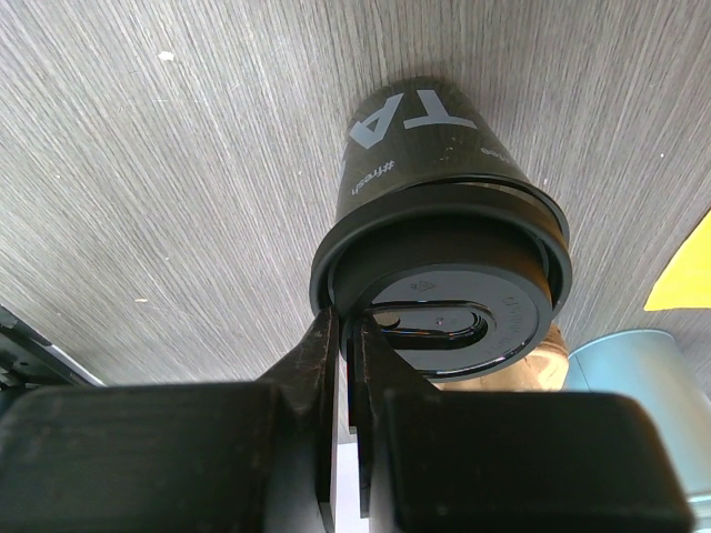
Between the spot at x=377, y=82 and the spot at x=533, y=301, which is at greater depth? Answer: The spot at x=377, y=82.
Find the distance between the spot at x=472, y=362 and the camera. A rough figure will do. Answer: 16 cm.
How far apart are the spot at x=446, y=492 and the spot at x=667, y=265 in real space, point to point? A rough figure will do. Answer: 37 cm.
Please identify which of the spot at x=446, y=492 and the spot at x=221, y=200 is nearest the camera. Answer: The spot at x=446, y=492.
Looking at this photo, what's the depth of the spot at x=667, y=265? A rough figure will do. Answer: 32 cm.
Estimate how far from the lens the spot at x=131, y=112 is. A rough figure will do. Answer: 20 cm.
